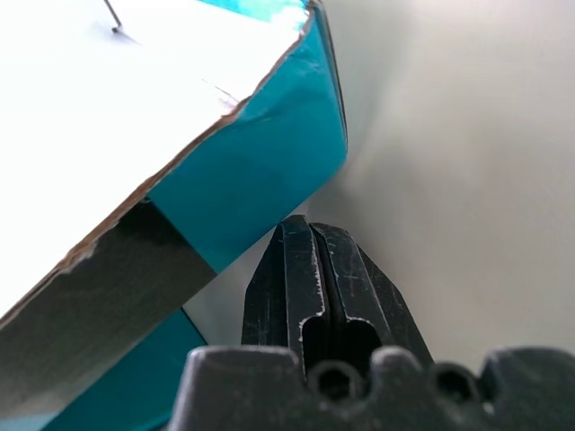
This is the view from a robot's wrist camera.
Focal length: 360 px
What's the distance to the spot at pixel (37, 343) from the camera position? 0.06 m
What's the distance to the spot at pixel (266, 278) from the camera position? 0.07 m
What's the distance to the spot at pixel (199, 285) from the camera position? 0.08 m
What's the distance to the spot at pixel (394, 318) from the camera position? 0.06 m
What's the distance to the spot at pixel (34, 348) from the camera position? 0.06 m
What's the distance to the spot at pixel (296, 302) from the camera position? 0.06 m
